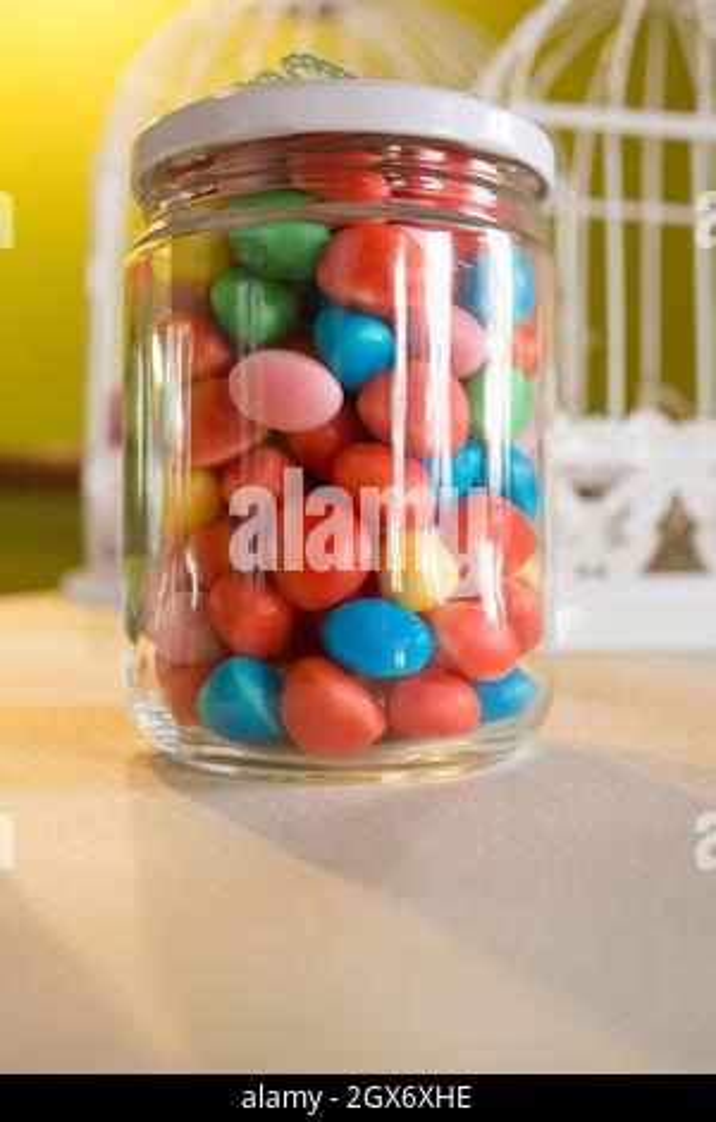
Let me know the depth of the green candy at 280,249. In cm, please. Just the number.
=> 38.8
Say the depth of the candy-coated almond at 285,390. In cm, please. Just the number.
=> 38.7
Does the surface at 368,440 fall at a range of less than 50 cm from the camera?
=> Yep.
please estimate depth for the red candy at 416,411
In cm, please. Just the number.
=> 39.3
In this picture, how far from the camera is the white jar lid at 344,118 in cm? Just the number.
=> 37.8
